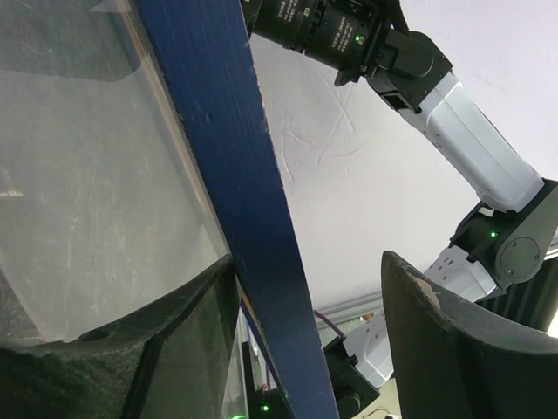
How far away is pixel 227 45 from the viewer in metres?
0.083

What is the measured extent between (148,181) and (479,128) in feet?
1.081

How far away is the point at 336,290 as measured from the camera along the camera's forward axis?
2.716 ft

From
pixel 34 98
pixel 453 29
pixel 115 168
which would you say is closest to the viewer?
pixel 34 98

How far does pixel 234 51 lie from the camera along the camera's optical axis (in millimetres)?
84

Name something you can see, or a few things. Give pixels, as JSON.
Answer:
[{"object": "glass pane", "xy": [70, 157]}]

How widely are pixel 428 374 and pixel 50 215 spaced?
163mm

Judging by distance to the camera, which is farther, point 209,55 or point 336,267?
point 336,267

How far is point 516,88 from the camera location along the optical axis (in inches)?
23.31

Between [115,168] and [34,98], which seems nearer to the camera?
[34,98]

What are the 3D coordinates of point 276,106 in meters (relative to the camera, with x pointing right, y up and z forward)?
(-0.002, 0.151, 0.556)

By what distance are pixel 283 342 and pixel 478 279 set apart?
1.198 ft

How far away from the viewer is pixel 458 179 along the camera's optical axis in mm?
697

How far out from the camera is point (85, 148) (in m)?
0.222

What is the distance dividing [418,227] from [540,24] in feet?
1.323

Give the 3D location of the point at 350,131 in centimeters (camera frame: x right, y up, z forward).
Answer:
(11.7, 12.6, 60.1)

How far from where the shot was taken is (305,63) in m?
0.526

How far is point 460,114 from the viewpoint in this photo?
1.229 feet
